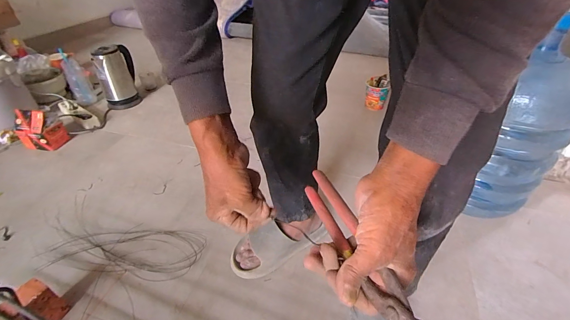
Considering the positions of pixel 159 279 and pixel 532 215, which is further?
pixel 532 215

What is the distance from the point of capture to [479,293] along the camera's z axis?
62.1cm

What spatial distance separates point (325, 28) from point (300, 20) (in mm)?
36

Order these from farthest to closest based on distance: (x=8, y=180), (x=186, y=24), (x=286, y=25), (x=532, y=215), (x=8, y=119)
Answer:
(x=8, y=119) → (x=8, y=180) → (x=532, y=215) → (x=286, y=25) → (x=186, y=24)

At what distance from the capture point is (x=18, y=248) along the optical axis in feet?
2.251

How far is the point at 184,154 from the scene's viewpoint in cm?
100.2

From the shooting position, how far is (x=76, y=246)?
0.696m

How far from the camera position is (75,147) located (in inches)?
41.69

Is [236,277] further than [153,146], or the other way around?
[153,146]

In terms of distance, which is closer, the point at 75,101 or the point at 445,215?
the point at 445,215

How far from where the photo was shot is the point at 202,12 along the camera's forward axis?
1.021ft

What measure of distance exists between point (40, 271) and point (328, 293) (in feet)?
2.137

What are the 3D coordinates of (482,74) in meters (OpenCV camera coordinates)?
(0.151, -0.065, 0.218)

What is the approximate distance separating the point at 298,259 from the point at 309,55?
487 millimetres

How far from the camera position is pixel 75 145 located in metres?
1.068

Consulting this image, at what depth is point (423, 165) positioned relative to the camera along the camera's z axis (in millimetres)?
243

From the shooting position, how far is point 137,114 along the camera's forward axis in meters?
1.228

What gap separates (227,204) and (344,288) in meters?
0.157

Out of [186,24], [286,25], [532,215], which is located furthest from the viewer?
[532,215]

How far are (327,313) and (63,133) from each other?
1120 mm

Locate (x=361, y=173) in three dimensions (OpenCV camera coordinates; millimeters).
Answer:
(277, 50, 1031)

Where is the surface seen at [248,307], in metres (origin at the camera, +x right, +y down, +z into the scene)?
(-0.078, 0.315, 0.601)

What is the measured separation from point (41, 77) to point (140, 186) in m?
0.949
